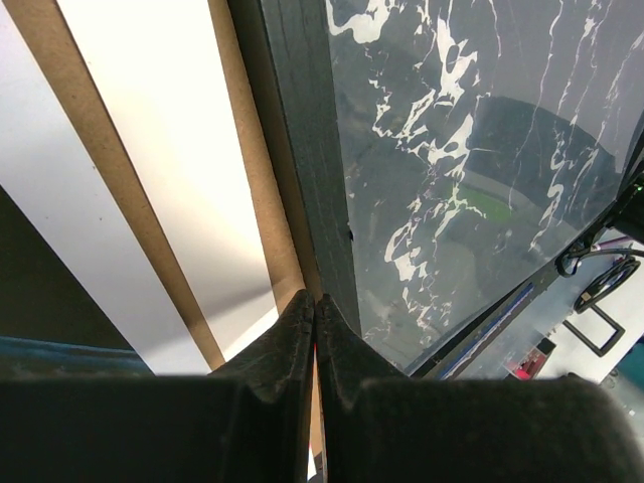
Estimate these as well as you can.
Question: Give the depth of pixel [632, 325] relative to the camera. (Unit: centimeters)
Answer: 222.0 cm.

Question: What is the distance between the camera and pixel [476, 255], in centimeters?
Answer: 28.5 cm.

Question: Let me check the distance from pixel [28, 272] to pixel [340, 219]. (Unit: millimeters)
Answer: 84 mm.

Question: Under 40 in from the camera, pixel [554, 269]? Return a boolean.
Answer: True

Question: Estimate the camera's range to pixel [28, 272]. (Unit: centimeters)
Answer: 9.1 cm.

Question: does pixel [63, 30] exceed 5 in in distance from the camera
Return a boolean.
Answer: False

